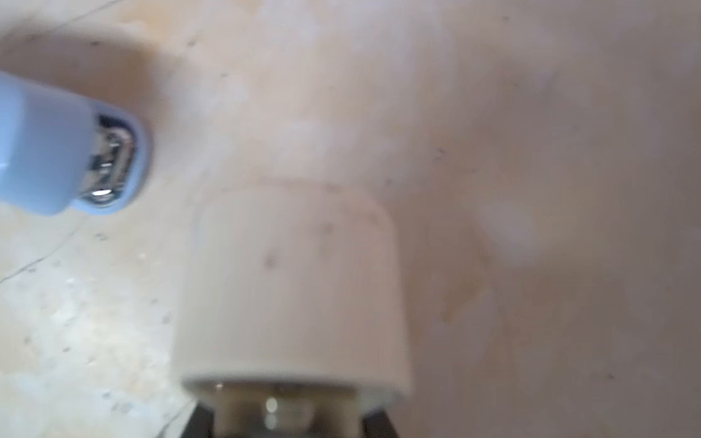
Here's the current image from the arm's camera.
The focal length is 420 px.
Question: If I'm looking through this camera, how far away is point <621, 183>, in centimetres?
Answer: 12.0 cm

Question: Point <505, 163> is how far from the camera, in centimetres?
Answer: 11.8 cm

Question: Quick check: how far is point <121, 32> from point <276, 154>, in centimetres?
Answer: 5.6 cm

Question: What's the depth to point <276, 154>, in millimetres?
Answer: 113 mm

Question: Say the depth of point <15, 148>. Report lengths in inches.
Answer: 2.8 in

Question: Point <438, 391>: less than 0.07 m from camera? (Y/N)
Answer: N

